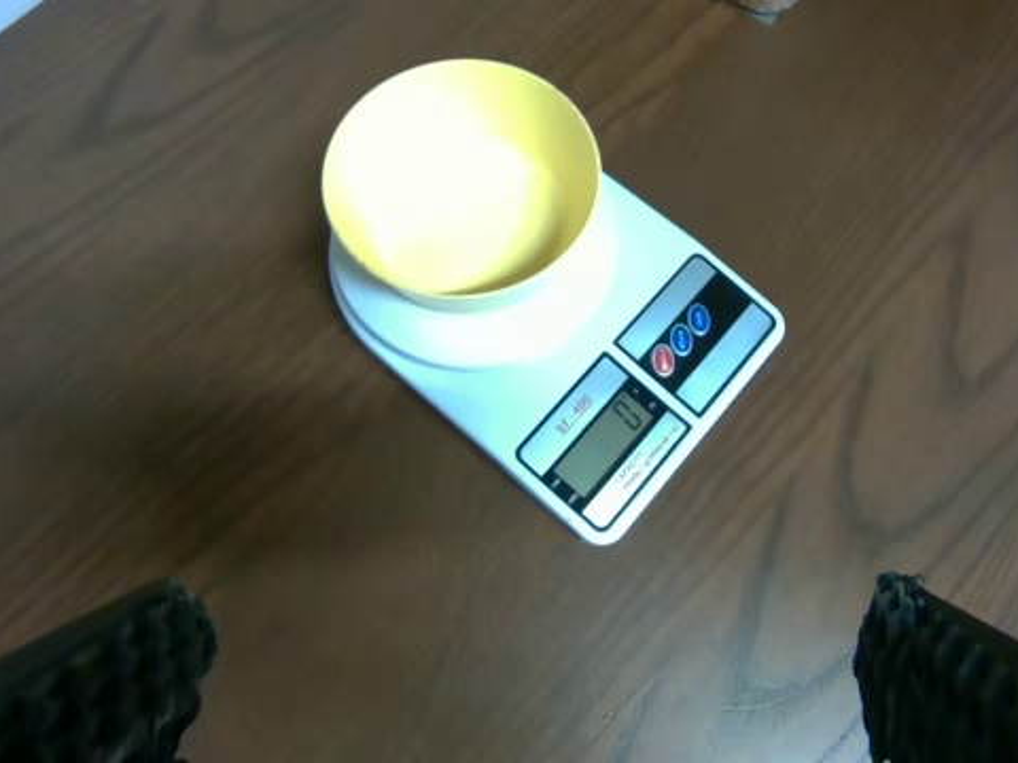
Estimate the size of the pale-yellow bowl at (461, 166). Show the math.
Real size ≈ 11.6 cm
Edges: (370, 269), (553, 86)
Apparent size = √((553 - 370)² + (269 - 86)²) = 259 px
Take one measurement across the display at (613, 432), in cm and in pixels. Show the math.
Real size ≈ 5.1 cm
Edges: (569, 484), (639, 404)
Apparent size = √((639 - 569)² + (484 - 404)²) = 106 px
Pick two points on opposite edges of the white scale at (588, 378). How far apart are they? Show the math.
Real size ≈ 15.1 cm
Edges: (450, 420), (637, 198)
Apparent size = √((637 - 450)² + (420 - 198)²) = 290 px
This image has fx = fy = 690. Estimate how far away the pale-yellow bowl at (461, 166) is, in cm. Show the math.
Depth = focal length × real size / apparent size = 690 × 11.6 / 259 = 30.9 cm
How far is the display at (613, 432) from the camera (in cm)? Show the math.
Depth = focal length × real size / apparent size = 690 × 5.1 / 106 = 33.2 cm
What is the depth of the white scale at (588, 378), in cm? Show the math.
Depth = focal length × real size / apparent size = 690 × 15.1 / 290 = 35.9 cm
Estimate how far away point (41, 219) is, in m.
0.377
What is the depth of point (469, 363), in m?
0.320
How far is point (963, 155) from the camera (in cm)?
40.1
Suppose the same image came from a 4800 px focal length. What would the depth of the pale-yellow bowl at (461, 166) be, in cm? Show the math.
Depth = focal length × real size / apparent size = 4800 × 11.6 / 259 = 215.0 cm
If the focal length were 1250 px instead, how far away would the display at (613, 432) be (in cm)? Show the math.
Depth = focal length × real size / apparent size = 1250 × 5.1 / 106 = 60.1 cm
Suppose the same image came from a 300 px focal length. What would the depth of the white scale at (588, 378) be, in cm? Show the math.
Depth = focal length × real size / apparent size = 300 × 15.1 / 290 = 15.6 cm
